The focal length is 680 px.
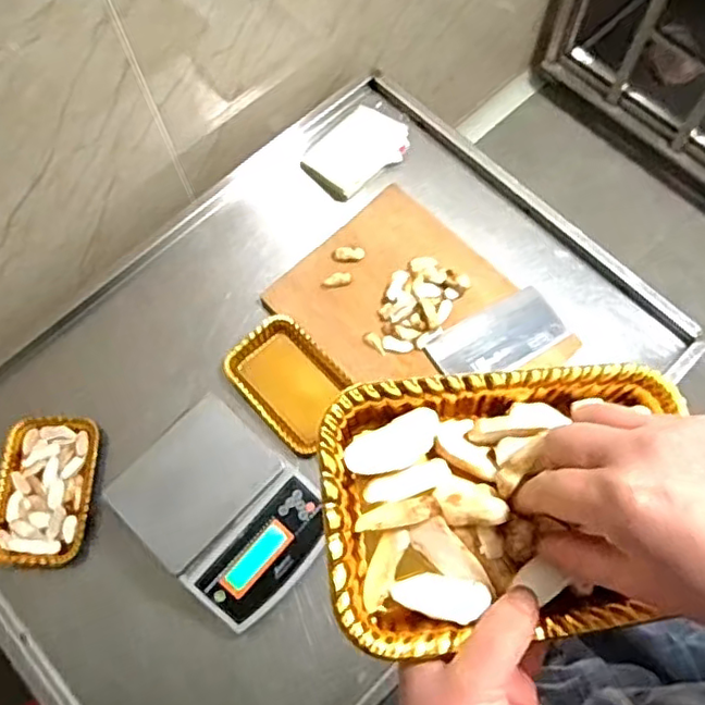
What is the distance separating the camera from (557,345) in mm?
915

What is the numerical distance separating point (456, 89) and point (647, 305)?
779 millimetres

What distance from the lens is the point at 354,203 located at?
3.374ft

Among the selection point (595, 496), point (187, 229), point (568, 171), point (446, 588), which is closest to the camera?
point (595, 496)

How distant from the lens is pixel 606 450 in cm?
27.5

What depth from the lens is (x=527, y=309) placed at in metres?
0.944

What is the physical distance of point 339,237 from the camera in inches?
38.81

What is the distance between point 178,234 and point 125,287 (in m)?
0.115

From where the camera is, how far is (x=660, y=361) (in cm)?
93.9

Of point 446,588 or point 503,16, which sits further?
point 503,16

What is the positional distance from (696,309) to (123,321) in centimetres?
119.5

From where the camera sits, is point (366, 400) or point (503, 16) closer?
point (366, 400)

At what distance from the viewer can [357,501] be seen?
32.7 cm

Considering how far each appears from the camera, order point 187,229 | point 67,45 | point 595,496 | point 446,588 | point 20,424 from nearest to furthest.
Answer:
point 595,496, point 446,588, point 67,45, point 20,424, point 187,229

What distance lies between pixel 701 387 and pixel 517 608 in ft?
4.088

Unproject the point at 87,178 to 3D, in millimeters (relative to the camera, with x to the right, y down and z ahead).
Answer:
(-350, -229, 898)

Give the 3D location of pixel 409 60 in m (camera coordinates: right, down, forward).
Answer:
(0.106, -0.541, 1.259)

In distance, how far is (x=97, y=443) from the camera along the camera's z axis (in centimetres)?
89.1

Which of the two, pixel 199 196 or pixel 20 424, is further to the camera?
pixel 199 196

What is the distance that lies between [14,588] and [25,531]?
69 millimetres

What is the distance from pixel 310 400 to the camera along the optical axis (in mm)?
927

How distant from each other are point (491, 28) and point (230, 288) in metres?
0.918

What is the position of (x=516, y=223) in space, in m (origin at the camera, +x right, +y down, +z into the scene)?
(0.249, -0.196, 1.036)
